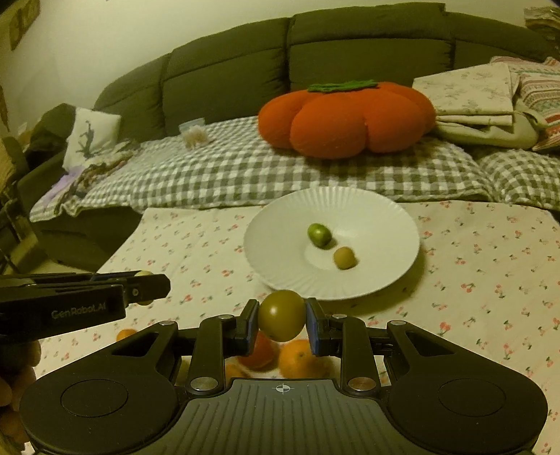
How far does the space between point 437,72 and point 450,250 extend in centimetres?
69.0

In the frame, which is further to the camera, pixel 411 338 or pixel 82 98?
pixel 82 98

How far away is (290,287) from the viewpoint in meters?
0.260

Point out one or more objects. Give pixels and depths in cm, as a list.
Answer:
- plate (283, 272): 29.4 cm
- olive-green fruit (282, 319): 12.5 cm

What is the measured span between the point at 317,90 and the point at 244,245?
0.352 meters

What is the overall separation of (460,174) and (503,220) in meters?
0.110

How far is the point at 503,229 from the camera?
29.3 centimetres

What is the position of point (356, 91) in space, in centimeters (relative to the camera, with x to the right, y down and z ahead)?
(13.8, -24.8, 43.3)

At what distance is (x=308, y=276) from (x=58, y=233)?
3.758ft

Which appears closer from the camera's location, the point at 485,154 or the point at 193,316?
the point at 193,316

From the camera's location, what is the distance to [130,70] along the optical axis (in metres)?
1.159

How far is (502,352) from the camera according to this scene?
0.554ft

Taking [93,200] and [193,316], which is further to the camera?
[93,200]

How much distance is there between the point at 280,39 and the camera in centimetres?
83.3

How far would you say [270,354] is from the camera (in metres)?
0.221

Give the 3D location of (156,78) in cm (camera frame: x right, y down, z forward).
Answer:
(-57.4, -70.3, 102.5)

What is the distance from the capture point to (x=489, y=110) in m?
0.399

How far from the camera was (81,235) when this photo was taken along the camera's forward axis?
2.565 feet
